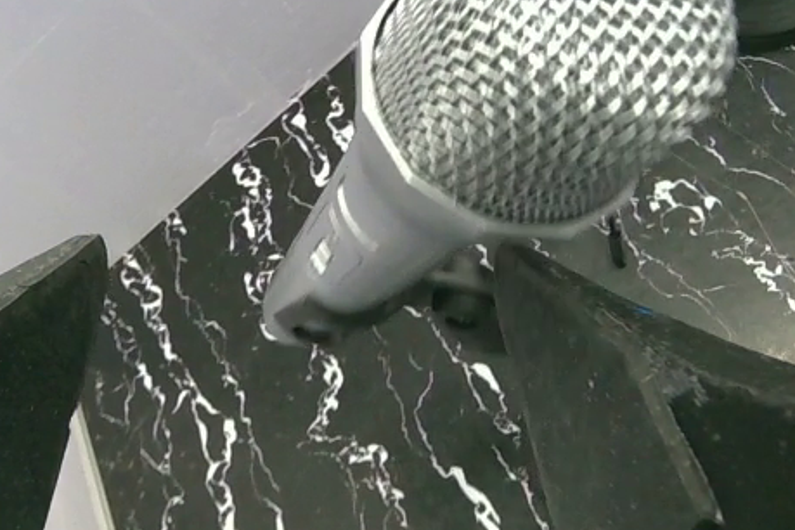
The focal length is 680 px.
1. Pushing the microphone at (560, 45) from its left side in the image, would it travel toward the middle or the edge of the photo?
The edge.
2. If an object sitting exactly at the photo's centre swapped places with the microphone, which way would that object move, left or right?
Right.
